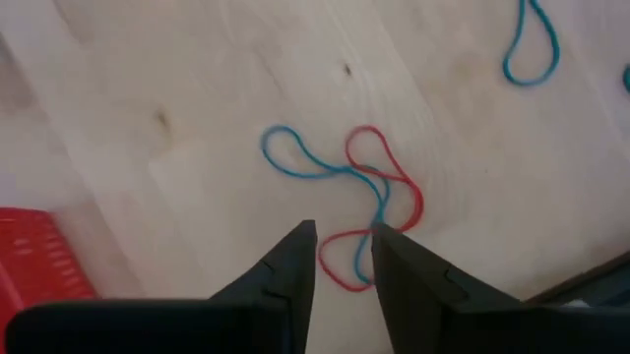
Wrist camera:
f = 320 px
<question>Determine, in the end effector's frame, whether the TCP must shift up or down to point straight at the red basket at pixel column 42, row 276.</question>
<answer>down</answer>
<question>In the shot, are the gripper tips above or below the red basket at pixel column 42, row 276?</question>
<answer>above</answer>
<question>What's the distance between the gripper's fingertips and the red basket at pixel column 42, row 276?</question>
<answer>199 mm</answer>
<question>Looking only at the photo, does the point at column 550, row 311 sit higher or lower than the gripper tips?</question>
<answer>lower</answer>
